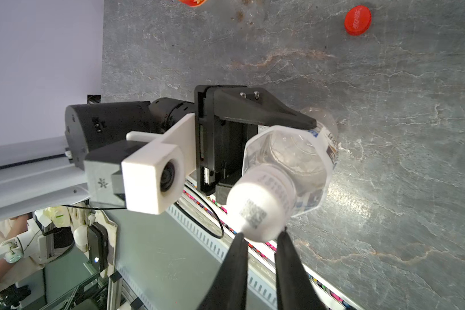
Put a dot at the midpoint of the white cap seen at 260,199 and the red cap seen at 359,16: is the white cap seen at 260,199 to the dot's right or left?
left

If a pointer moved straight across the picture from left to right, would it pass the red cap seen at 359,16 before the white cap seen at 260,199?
no

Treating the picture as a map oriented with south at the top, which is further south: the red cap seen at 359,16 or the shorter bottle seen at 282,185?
the red cap

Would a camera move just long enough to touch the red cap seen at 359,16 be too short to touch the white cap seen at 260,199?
no

